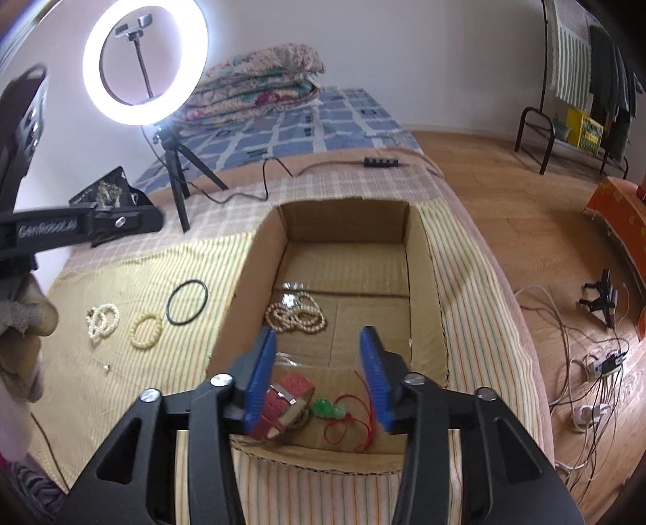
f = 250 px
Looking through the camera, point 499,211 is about 81.6 centimeters away.
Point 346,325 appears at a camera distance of 24.6 centimeters.
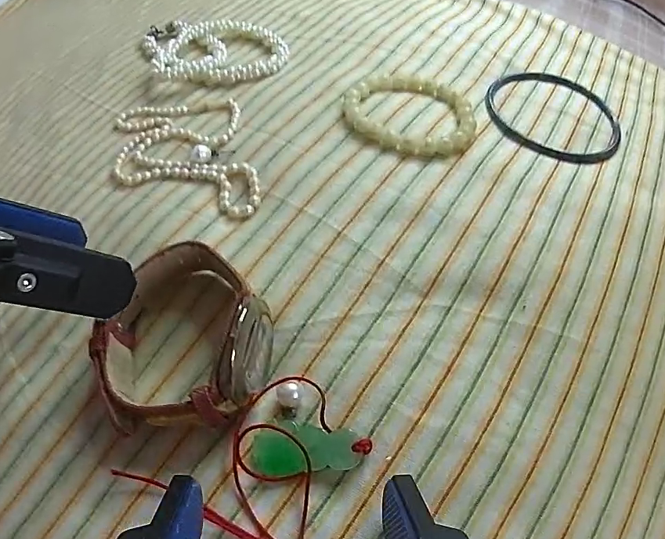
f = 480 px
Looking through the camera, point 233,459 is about 13.0 centimeters away.
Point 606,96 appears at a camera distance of 22.5 centimeters.
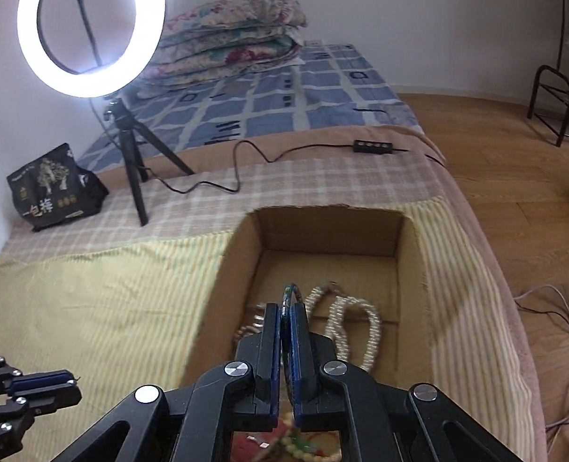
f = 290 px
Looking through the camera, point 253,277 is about 30.7 centimeters away.
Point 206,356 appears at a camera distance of 21.9 centimeters.
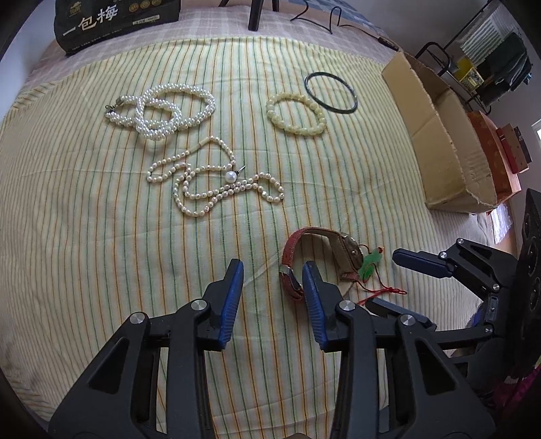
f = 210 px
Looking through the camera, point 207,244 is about 13.7 centimeters away.
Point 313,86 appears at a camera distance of 20.7 centimeters.
